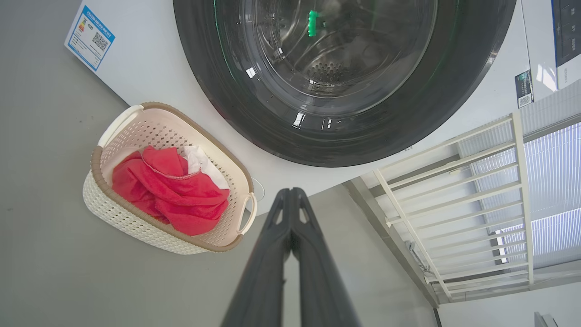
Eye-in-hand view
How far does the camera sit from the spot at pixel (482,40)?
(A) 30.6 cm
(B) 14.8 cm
(A) 30.6 cm
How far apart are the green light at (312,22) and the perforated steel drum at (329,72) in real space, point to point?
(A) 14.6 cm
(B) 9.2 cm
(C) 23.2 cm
(B) 9.2 cm
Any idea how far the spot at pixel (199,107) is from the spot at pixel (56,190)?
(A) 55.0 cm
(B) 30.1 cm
(B) 30.1 cm
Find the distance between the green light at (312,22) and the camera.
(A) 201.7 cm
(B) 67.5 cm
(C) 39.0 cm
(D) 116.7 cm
(C) 39.0 cm
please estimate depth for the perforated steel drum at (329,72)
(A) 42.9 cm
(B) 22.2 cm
(A) 42.9 cm
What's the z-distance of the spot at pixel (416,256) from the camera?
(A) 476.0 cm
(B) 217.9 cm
(B) 217.9 cm
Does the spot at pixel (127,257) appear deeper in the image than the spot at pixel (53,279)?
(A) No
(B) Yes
(B) Yes
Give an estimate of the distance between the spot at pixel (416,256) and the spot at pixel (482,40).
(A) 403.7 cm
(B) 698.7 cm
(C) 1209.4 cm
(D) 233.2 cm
(D) 233.2 cm
